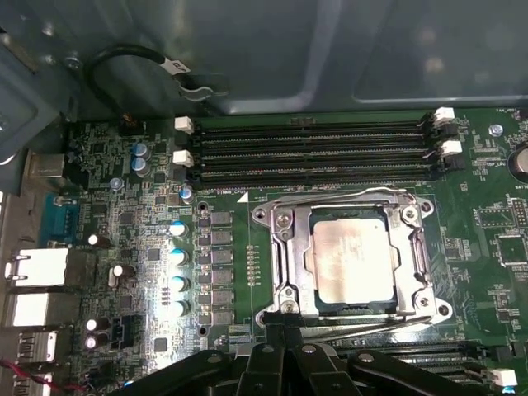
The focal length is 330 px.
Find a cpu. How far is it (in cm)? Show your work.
Position in the image: (352, 262)
Edge pixels: (349, 218), (349, 303)
Size in the image = 303 − 218 = 85 px
Actual size ≈ 4.5 cm
Depth = focal length × actual size / size in the image = 330 × 4.5 / 85 = 17.5 cm
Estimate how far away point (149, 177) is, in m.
0.193
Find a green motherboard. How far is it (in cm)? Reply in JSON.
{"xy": [132, 247], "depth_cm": 18.2}
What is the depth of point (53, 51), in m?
0.140
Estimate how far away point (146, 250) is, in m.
0.181
